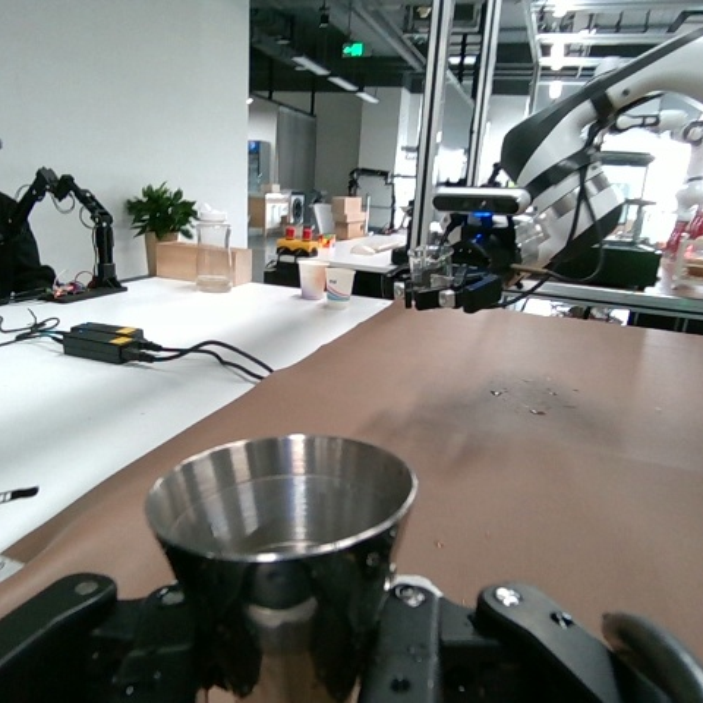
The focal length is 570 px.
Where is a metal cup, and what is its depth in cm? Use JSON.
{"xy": [277, 527], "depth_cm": 12.5}
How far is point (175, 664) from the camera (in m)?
0.090
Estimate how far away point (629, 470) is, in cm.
58.9
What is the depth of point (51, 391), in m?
0.714
